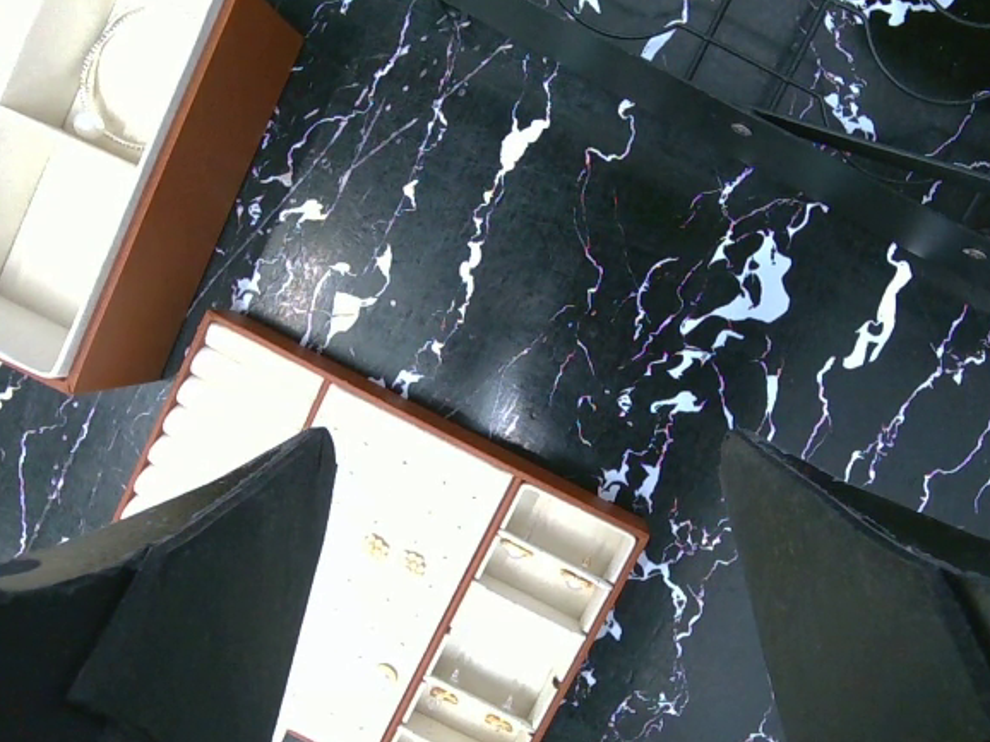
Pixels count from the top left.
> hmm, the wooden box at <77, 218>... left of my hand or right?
Pretty sure it's left.
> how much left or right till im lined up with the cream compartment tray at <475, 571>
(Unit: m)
About 0.023 meters to the left, I think.
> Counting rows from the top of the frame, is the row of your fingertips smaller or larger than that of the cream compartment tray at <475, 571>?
The row number is smaller for the fingertips.
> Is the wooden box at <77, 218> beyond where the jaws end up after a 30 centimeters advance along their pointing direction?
No
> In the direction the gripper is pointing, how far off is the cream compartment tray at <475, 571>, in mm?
33 millimeters or so.
